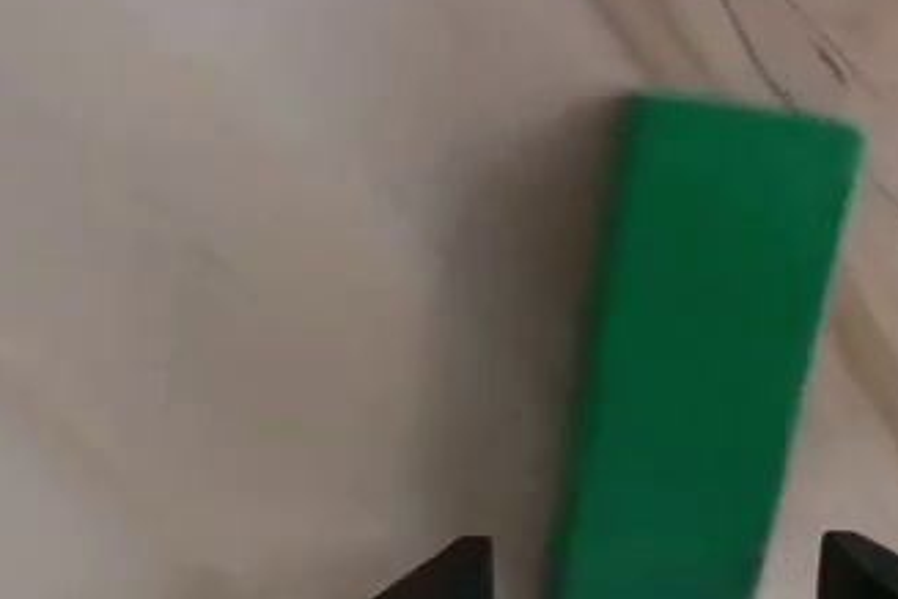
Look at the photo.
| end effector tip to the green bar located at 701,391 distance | 2.2 centimeters |
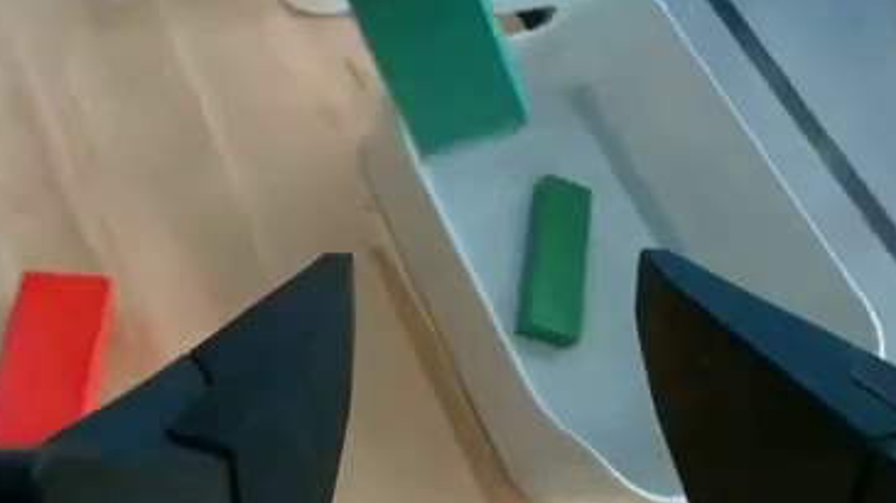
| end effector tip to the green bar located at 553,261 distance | 24.5 centimeters |
